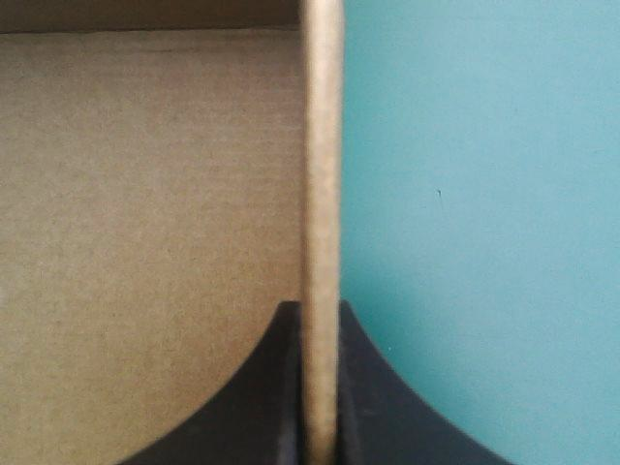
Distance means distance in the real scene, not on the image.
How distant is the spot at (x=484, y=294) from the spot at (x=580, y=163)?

4.7 in

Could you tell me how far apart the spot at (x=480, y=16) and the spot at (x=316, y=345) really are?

15.9 in

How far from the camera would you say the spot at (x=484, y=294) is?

13.0 in

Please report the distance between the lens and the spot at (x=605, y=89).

14.1 in

